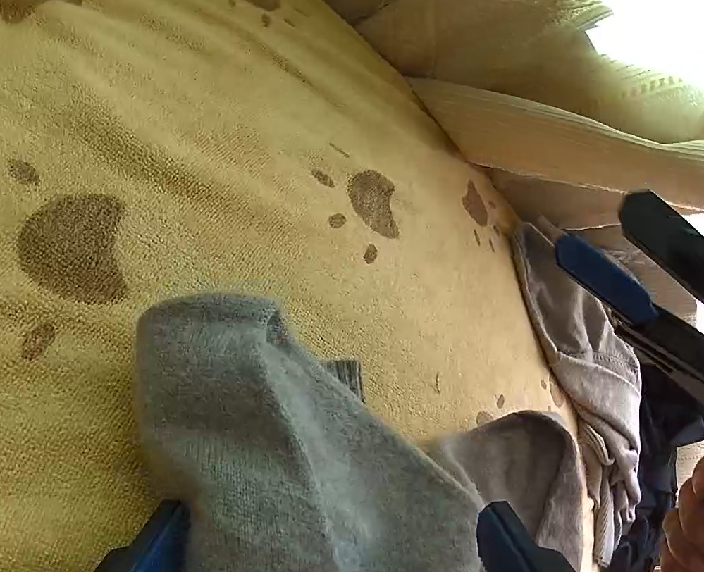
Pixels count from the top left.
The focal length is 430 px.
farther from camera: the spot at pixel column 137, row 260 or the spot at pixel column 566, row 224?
From the camera's viewpoint, the farther of the spot at pixel column 137, row 260 and the spot at pixel column 566, row 224 is the spot at pixel column 566, row 224.
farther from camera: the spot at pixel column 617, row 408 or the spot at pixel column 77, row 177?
From the camera's viewpoint, the farther of the spot at pixel column 617, row 408 and the spot at pixel column 77, row 177 is the spot at pixel column 617, row 408.
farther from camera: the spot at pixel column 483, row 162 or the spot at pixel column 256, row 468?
From the camera's viewpoint, the farther of the spot at pixel column 483, row 162 and the spot at pixel column 256, row 468 is the spot at pixel column 483, row 162.
